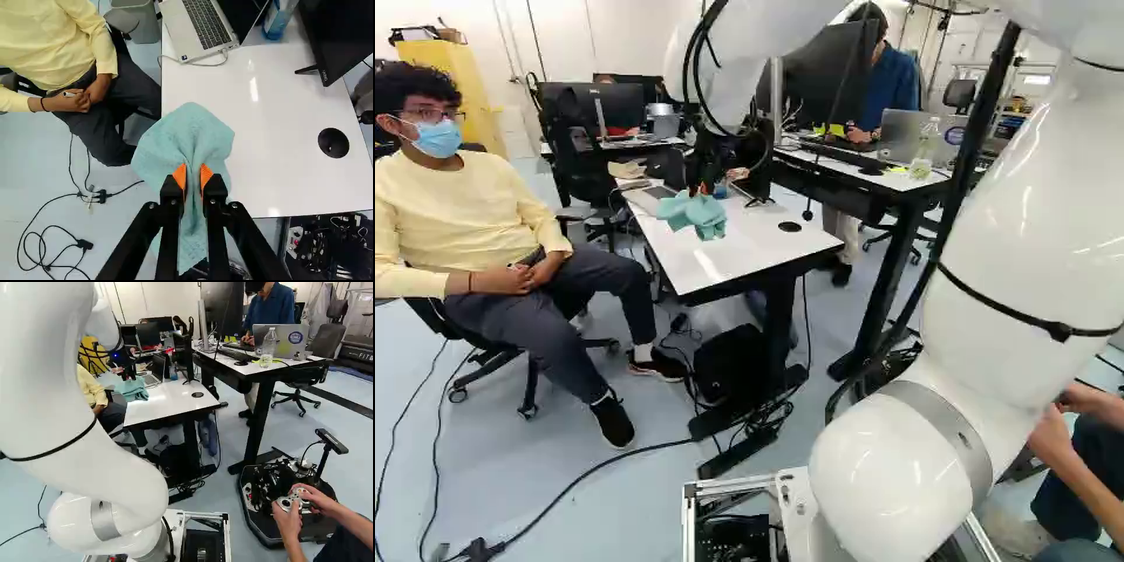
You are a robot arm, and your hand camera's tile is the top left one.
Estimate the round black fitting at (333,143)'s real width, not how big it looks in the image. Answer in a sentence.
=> The real-world width of the round black fitting at (333,143) is close to 8.8 centimetres.
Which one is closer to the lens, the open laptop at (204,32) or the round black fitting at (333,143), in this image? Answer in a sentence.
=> Measured from the camera, the closer of the open laptop at (204,32) and the round black fitting at (333,143) is the round black fitting.
